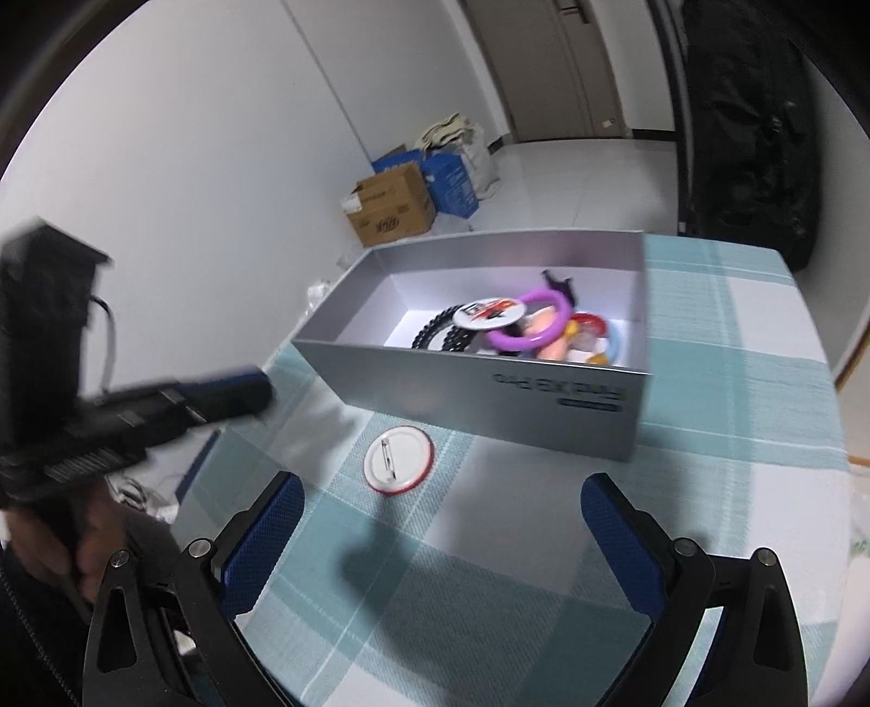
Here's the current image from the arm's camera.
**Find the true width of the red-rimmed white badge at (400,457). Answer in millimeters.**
41 mm

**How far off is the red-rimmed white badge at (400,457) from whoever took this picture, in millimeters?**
174 mm

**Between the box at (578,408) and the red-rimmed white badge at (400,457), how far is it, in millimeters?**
98 mm

